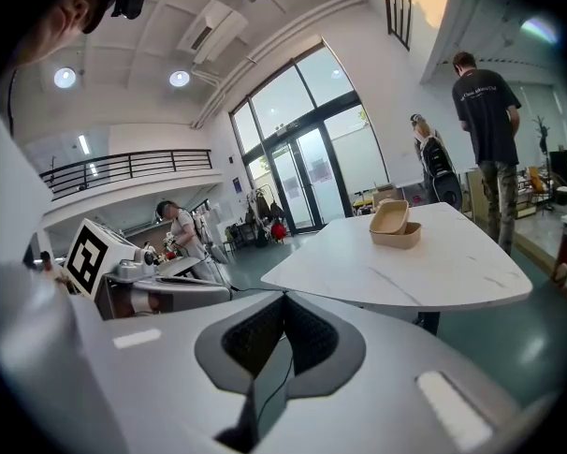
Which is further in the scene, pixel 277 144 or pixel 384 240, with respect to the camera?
pixel 277 144

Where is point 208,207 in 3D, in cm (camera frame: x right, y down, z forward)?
(-327.1, -84.3, 570.9)

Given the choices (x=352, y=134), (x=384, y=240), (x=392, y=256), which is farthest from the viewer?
(x=352, y=134)

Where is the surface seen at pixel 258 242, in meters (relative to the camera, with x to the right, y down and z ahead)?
(-0.692, 0.444, 3.902)

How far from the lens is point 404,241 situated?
332mm

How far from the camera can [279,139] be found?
3213 millimetres

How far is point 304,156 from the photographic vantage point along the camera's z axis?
3115 mm

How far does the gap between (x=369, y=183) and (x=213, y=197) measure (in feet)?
16.890

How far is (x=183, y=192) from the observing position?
443.6 centimetres

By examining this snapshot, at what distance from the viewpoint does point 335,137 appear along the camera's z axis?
2.636 meters

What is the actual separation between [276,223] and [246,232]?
54.02 inches

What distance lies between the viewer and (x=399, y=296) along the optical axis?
209mm

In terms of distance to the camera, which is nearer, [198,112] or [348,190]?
[348,190]

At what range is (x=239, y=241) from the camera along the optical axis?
14.921 ft

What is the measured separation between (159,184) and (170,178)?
1.191 ft

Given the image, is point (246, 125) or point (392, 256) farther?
point (246, 125)

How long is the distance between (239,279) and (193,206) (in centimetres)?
559.4

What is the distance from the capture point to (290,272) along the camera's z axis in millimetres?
466

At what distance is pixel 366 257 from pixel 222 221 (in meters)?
4.997

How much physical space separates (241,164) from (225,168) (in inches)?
24.29

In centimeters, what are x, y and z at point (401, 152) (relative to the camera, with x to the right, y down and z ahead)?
(203.4, -128.2, 182.0)

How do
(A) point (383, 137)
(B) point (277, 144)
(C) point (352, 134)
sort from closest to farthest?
(A) point (383, 137)
(C) point (352, 134)
(B) point (277, 144)

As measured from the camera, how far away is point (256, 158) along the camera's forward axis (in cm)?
379.0
